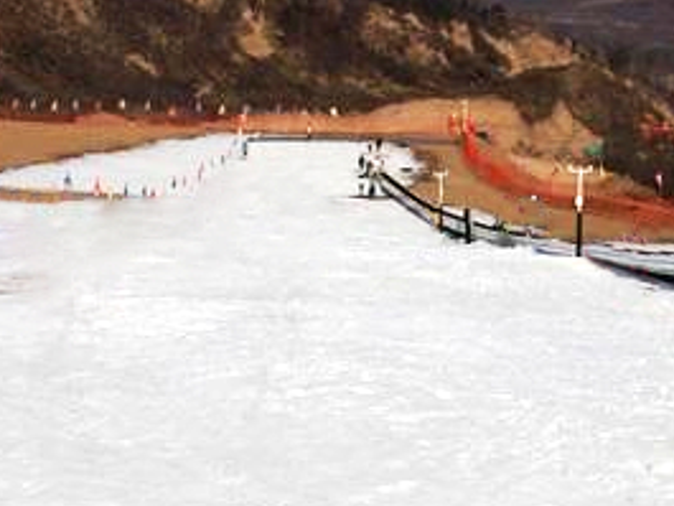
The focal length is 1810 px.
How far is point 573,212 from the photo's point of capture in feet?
172

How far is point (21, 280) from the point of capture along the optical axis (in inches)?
1106

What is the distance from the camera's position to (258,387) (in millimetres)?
17768

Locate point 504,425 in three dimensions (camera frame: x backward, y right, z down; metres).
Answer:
(-15.76, 1.46, 1.51)

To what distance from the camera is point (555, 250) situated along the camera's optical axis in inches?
1492

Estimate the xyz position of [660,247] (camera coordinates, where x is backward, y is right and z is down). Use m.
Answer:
(-41.80, 7.42, -0.11)

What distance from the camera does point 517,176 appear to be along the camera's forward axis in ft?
227

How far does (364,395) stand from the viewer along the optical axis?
17.3m

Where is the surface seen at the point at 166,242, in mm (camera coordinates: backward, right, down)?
(-36716, -3460, -206)

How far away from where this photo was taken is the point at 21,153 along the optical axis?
226ft

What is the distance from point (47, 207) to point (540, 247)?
14.0 m

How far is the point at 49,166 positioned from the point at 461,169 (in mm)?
16278

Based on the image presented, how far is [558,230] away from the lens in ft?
152

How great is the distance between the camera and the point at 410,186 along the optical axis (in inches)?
2287
